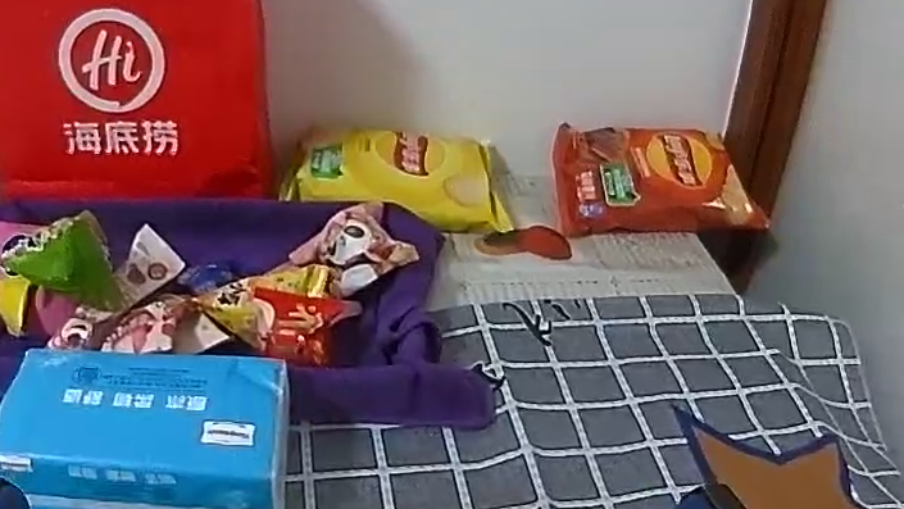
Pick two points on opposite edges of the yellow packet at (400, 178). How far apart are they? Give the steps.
Real size: about 16.9 cm
Edges: (296, 165), (497, 190)
Apparent size = sqrt((497 - 296)^2 + (190 - 165)^2) = 203 px
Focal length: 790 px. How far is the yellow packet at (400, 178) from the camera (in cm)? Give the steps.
Depth = focal length * real size / apparent size = 790 * 16.9 / 203 = 65.8 cm
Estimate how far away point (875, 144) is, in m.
0.543
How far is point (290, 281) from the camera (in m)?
0.502
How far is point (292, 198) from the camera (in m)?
0.640
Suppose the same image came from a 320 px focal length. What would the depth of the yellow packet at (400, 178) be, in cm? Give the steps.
Depth = focal length * real size / apparent size = 320 * 16.9 / 203 = 26.6 cm
